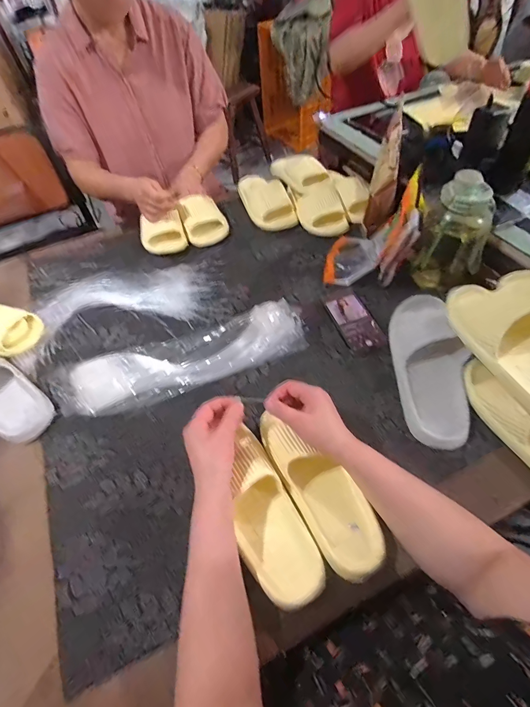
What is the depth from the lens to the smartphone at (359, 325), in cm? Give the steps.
Opposite edges: (337, 291), (374, 349)
Real span parallel to the image plane ≈ 13.5 cm
Span in pixels = √((374 - 337)² + (349 - 291)²) = 69 px
Focal length ≈ 350 px
Depth = focal length × real span / span in pixels = 350 × 13.5 / 69 = 68.5 cm
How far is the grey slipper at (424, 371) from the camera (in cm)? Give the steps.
Opposite edges: (419, 294), (449, 450)
Real span parallel to the image plane ≈ 26.2 cm
Span in pixels = √((449 - 419)² + (450 - 294)²) = 159 px
Depth = focal length × real span / span in pixels = 350 × 26.2 / 159 = 57.7 cm
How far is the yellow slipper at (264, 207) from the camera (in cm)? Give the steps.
Opposite edges: (252, 175), (280, 231)
Real span parallel to the image plane ≈ 17.3 cm
Span in pixels = √((280 - 252)² + (231 - 175)²) = 63 px
Depth = focal length × real span / span in pixels = 350 × 17.3 / 63 = 96.1 cm
